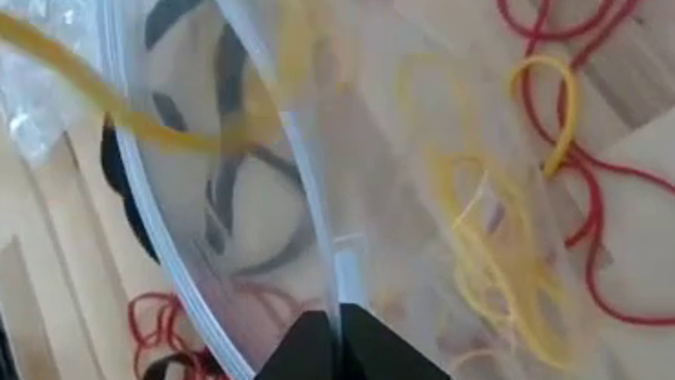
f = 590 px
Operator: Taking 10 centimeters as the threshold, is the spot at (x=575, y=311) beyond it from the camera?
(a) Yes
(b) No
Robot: a
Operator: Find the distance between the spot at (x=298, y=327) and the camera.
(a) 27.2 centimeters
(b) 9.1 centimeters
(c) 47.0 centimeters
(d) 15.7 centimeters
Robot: b
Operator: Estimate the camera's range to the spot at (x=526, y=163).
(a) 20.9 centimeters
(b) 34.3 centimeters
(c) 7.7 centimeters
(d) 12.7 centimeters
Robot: a
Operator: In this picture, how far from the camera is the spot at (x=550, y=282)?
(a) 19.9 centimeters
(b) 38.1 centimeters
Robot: a
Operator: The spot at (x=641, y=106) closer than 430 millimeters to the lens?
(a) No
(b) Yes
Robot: b
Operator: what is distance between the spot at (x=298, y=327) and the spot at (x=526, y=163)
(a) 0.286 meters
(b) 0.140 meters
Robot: b
